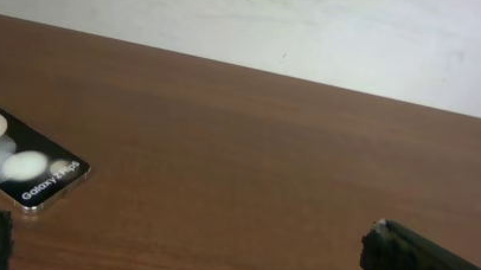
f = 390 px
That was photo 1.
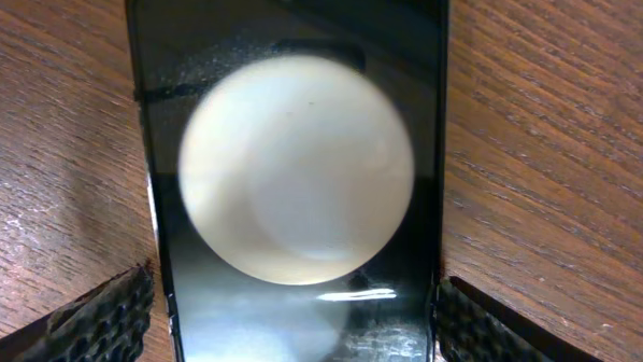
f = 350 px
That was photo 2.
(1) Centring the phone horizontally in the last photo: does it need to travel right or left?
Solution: right
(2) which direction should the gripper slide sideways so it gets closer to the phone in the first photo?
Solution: left
